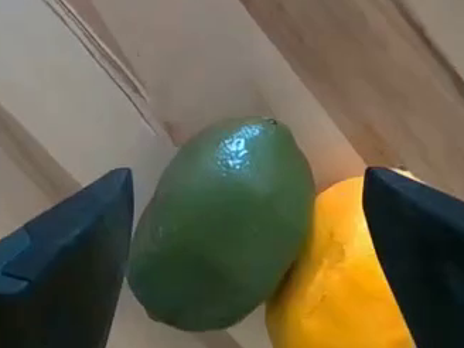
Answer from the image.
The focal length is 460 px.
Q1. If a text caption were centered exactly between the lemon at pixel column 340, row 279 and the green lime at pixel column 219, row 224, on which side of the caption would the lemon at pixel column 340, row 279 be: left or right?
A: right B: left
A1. A

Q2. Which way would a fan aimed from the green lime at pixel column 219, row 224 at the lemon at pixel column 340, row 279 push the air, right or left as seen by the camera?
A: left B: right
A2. B

